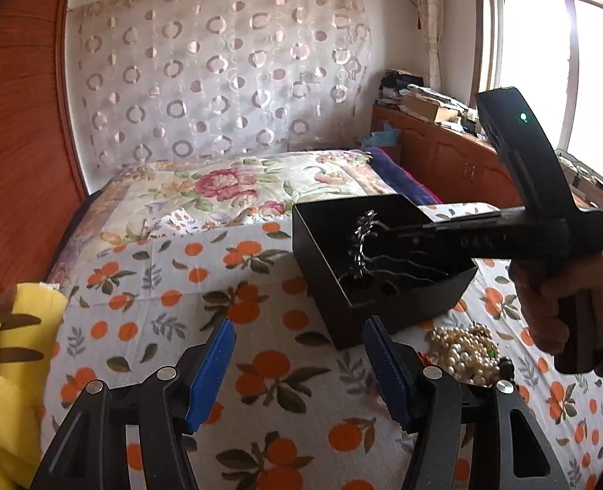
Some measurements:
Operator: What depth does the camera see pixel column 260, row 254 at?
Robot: 0.275 m
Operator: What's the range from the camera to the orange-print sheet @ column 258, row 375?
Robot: 0.171 m
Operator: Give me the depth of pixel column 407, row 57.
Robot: 1.755 m
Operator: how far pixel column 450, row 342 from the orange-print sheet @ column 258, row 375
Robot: 0.156 m
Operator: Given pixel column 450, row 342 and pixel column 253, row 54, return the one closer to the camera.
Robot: pixel column 450, row 342
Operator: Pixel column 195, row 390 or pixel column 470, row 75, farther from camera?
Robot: pixel column 470, row 75
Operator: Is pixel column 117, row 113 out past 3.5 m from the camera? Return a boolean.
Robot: false
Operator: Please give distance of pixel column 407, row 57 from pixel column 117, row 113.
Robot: 2.403 m
